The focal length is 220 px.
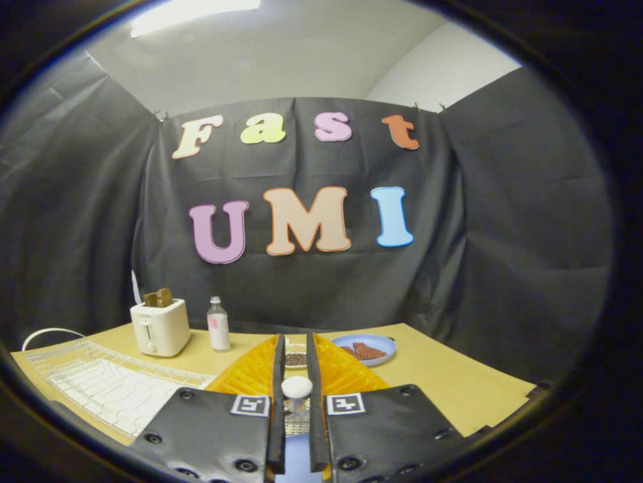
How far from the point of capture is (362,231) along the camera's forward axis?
971mm

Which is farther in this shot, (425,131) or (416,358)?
(425,131)

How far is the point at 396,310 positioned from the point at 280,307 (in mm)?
517

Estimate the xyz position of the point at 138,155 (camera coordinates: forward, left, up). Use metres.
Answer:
(0.798, 0.980, 0.573)

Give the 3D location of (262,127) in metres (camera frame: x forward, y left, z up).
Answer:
(1.009, 0.301, 0.719)

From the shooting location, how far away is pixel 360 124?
104.9cm

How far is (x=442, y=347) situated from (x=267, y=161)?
3.737 ft

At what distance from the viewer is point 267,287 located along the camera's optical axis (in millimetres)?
930

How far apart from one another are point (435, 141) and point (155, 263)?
64.61 inches

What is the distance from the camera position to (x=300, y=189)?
0.987m

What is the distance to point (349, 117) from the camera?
1.058 m

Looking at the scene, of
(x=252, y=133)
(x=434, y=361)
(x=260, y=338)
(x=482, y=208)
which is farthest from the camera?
(x=252, y=133)

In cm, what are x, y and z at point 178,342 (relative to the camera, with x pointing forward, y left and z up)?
(47.1, 40.8, -33.6)

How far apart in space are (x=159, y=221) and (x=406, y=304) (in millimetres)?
1254

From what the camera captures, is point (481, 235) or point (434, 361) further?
point (481, 235)

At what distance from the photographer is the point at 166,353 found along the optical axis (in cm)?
40.4

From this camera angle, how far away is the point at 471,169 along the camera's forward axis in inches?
34.12

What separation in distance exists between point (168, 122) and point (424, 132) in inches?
61.53

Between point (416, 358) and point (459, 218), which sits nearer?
point (416, 358)

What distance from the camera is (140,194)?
84.7cm

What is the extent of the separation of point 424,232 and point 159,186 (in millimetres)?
1337

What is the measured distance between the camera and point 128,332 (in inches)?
20.17

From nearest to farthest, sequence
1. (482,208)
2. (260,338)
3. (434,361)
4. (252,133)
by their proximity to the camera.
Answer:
(434,361)
(260,338)
(482,208)
(252,133)
